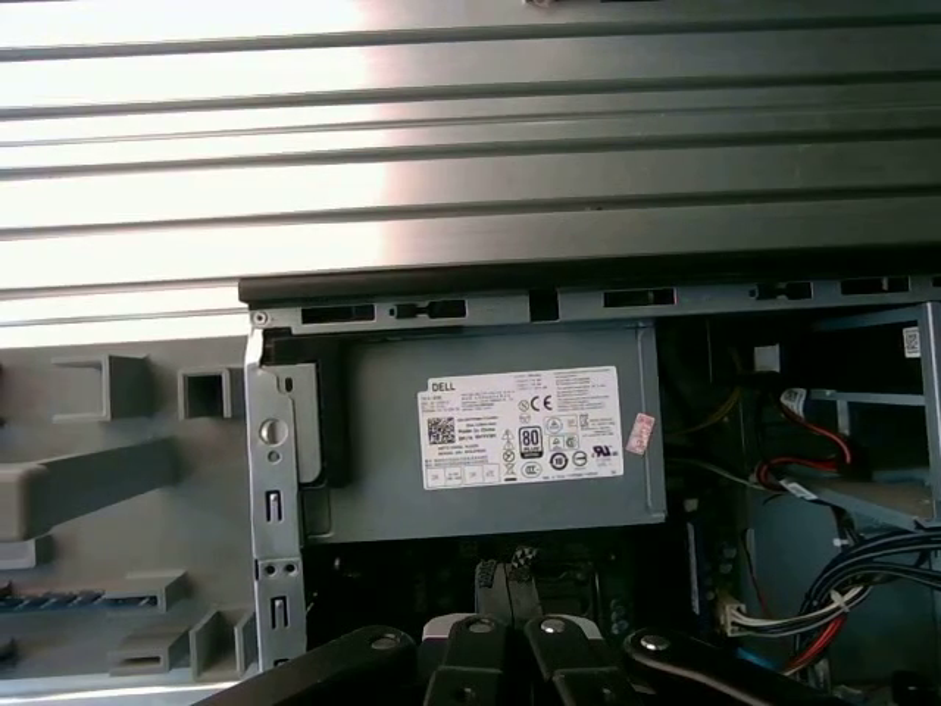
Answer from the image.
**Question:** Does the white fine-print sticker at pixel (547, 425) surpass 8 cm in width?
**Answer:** no

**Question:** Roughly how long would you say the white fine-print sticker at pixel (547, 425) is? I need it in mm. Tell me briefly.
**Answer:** The maximum extent of the white fine-print sticker at pixel (547, 425) is roughly 76 mm.

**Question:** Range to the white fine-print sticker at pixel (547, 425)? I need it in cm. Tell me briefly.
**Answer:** The range from the camera to the white fine-print sticker at pixel (547, 425) is 22.4 cm.

